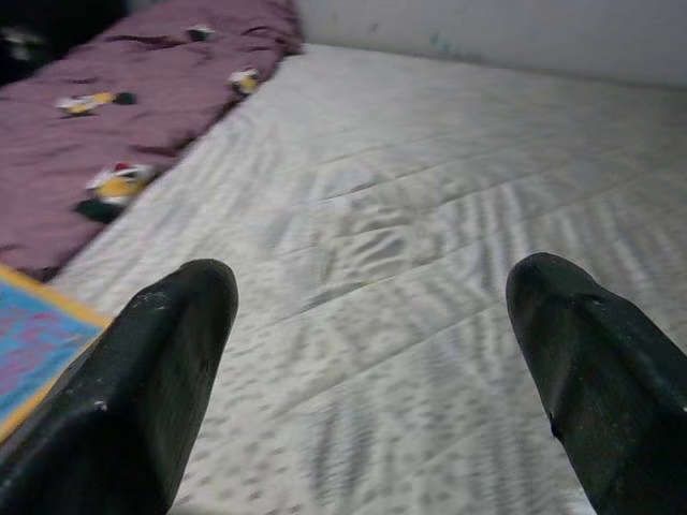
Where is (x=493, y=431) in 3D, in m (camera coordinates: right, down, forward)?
(0.128, 0.150, 0.379)

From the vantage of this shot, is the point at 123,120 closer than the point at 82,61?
Yes

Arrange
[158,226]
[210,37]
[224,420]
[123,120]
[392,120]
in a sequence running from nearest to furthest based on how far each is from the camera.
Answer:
[224,420], [158,226], [123,120], [392,120], [210,37]

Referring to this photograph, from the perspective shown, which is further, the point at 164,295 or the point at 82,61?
the point at 82,61

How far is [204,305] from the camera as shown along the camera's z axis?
0.08 m

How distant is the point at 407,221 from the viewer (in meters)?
0.62

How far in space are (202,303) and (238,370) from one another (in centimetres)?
35.2

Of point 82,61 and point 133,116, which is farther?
point 82,61

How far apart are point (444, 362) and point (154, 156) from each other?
1.778 feet

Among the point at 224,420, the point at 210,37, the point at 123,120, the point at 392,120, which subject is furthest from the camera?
the point at 210,37

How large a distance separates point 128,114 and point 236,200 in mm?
336

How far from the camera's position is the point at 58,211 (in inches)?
21.65

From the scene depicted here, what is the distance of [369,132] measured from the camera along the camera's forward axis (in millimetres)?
848

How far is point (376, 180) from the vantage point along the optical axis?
2.322 ft

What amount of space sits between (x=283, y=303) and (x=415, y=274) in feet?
0.55

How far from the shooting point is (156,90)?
34.47 inches

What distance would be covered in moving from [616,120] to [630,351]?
45.99 inches

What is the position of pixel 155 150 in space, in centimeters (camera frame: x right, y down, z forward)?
(-30.6, -17.5, 69.6)

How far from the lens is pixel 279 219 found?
607mm

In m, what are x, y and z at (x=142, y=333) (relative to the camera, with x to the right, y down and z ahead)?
(-0.031, 0.011, 0.065)

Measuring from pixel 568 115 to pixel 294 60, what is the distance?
2.308 feet

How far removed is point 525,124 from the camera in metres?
0.94

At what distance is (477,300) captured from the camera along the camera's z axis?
0.51 meters
